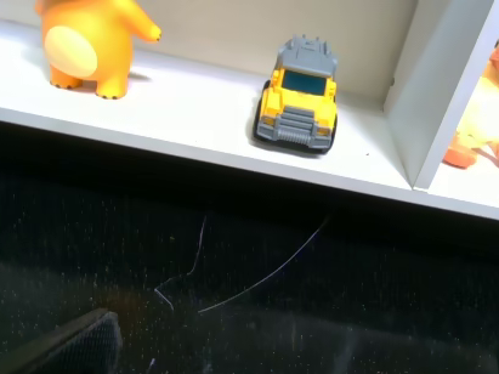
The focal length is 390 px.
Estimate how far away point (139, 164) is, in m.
0.427
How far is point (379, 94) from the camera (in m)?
0.445
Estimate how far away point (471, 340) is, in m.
0.319
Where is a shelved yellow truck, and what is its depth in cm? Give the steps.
Location: (296, 119)
Edge pixels: (291, 145), (312, 40)
Apparent size = √((312 − 291)² + (145 − 40)²) = 107 px
Physical size ≈ 8.2 cm
Depth = focal length × physical size ÷ apparent size = 390 × 8.2 ÷ 107 = 29.9 cm
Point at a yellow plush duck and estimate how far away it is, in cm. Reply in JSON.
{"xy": [485, 120], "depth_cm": 34.4}
